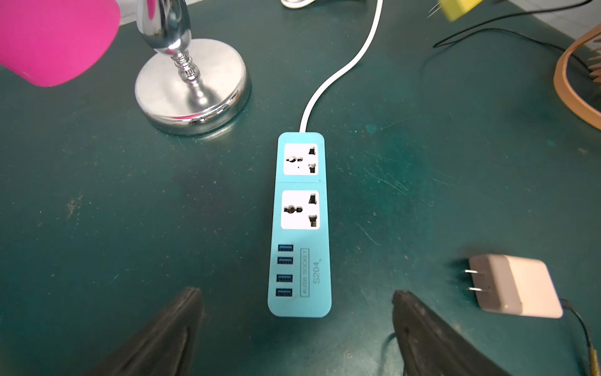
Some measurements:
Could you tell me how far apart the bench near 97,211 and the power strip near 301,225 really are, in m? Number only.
0.214

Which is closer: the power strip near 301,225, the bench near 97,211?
power strip

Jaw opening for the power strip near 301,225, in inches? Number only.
1.9

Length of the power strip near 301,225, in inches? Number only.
6.0

